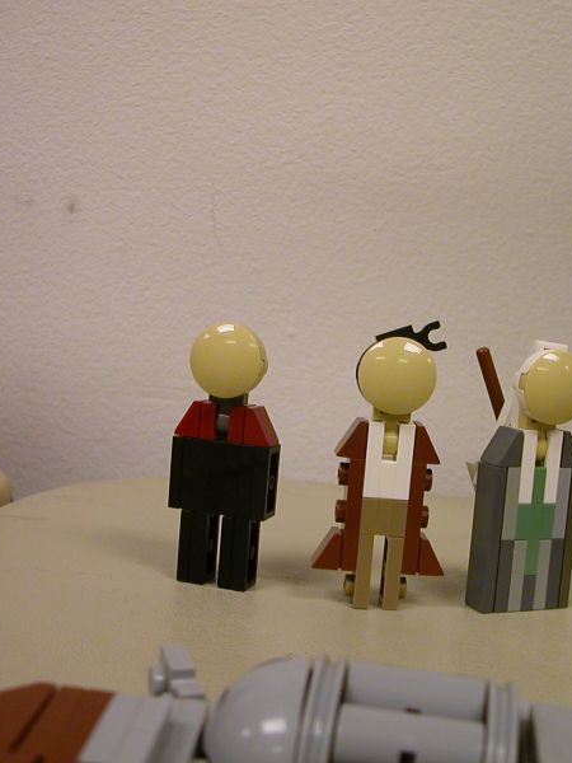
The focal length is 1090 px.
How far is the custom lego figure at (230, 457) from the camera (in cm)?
23.7
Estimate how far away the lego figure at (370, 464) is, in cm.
23.0
